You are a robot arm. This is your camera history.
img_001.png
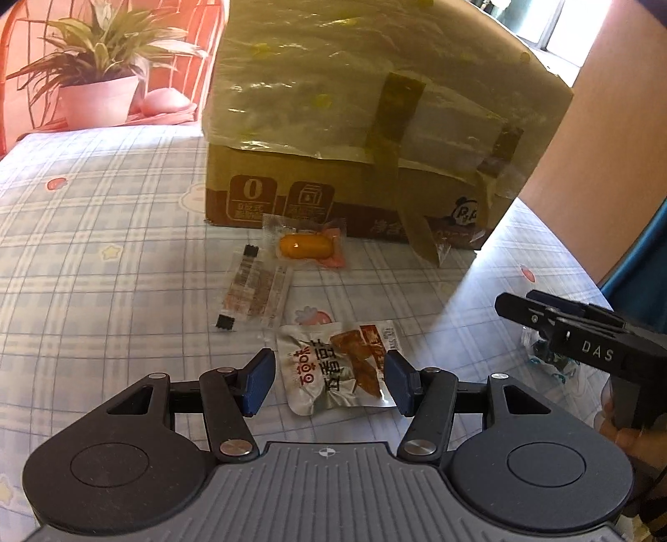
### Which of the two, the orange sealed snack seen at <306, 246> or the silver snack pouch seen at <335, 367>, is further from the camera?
the orange sealed snack

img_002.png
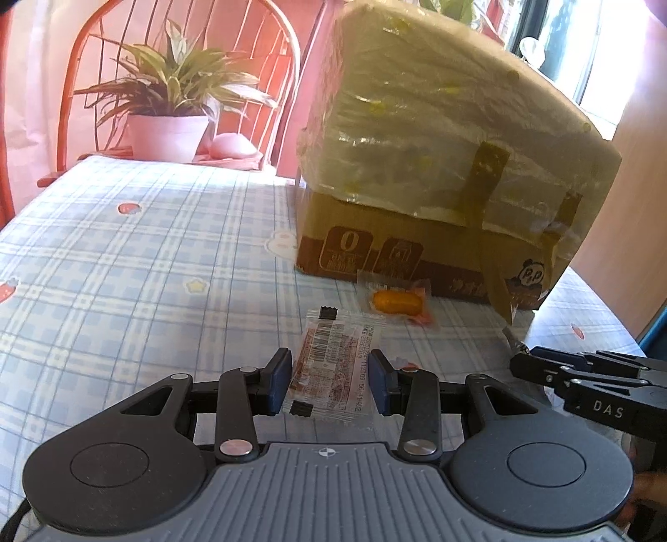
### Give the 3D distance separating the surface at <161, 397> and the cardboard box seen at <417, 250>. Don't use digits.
twenty-one centimetres

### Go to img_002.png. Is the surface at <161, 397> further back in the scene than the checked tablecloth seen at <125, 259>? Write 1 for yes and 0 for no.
0

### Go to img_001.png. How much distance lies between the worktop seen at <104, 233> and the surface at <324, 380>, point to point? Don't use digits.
twenty centimetres

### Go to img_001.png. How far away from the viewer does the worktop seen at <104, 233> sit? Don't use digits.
twenty centimetres

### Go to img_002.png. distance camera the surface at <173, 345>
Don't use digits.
seventeen centimetres

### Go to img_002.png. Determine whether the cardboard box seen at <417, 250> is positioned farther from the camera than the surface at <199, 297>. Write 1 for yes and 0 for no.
1

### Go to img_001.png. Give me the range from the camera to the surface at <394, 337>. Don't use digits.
twenty-one centimetres

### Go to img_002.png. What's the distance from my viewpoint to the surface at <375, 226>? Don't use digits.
twenty-three centimetres

